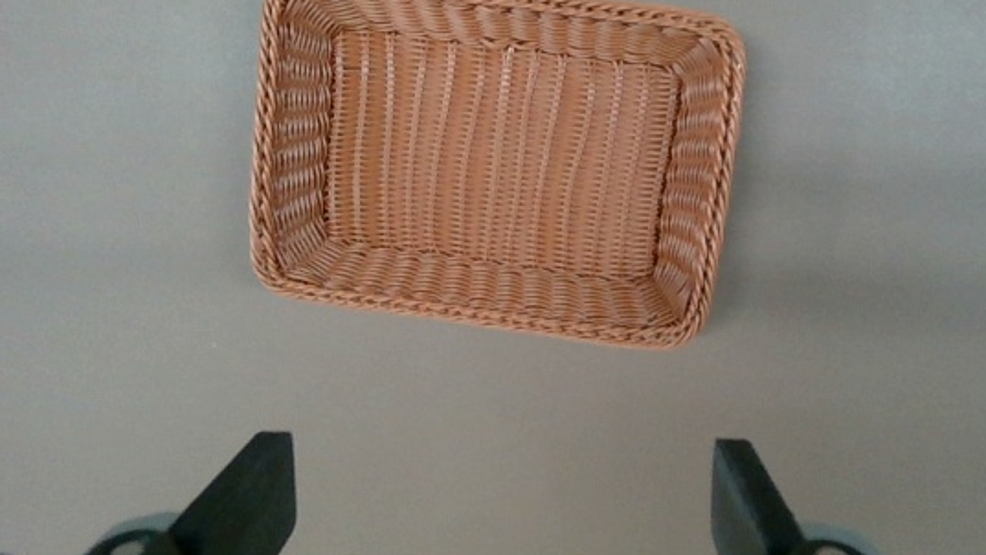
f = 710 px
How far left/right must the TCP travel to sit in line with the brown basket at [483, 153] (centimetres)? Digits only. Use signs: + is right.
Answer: -4.3
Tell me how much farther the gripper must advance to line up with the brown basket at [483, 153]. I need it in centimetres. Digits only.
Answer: 41.3
